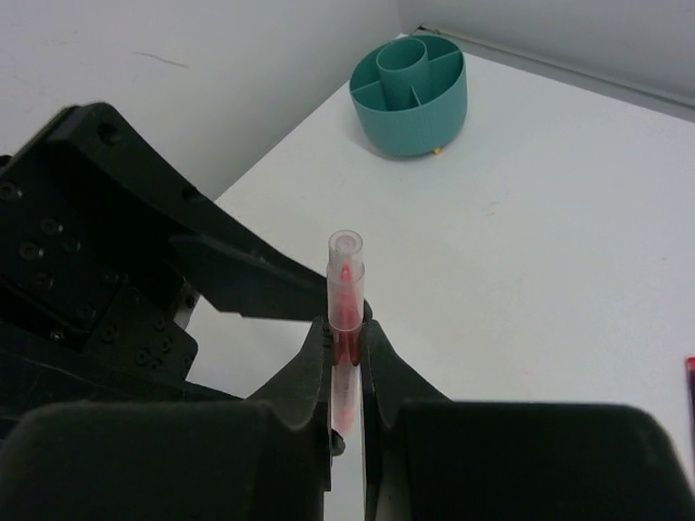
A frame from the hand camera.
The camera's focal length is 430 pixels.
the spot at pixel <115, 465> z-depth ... 1.2 inches.
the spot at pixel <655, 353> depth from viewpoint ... 15.1 inches.
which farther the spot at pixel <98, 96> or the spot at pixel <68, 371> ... The spot at pixel <98, 96>.
